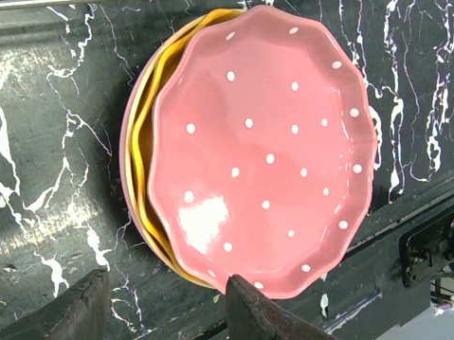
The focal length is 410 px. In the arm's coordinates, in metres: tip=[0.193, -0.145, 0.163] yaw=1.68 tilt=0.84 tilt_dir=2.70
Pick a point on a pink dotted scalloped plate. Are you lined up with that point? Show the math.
Pink dotted scalloped plate: at (266, 137)
Spot straight below the gripper: (57, 221)
Gap right in the image ≈ 0.136 m
Gap up in the image ≈ 0.056 m
Image right, in the arm's axes = (cos(yaw), sin(yaw)) = (cos(1.68), sin(1.68)) = (-0.109, 0.994)
Image up, in the arm's axes = (-sin(yaw), cos(yaw)) = (-0.994, -0.109)
Move = gap right · image right + gap up · image up = 0.136 · (-0.109, 0.994) + 0.056 · (-0.994, -0.109) = (-0.070, 0.129) m
Target = tip + move = (0.193, -0.145) + (-0.070, 0.129) = (0.123, -0.016) m
Length of the move = √((-0.070)² + 0.129²) = 0.147 m
Lined up (within 0.02 m)? 0.147 ≥ 0.02, so no
